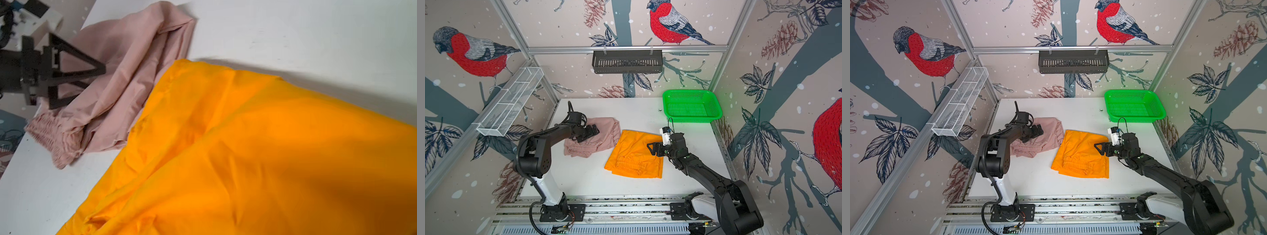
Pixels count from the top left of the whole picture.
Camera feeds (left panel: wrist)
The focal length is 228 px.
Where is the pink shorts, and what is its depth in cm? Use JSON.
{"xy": [128, 70], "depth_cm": 32.6}
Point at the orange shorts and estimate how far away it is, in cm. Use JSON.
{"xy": [267, 158], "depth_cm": 16.3}
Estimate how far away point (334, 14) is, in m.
0.227
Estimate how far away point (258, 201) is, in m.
0.159
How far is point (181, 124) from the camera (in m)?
0.213
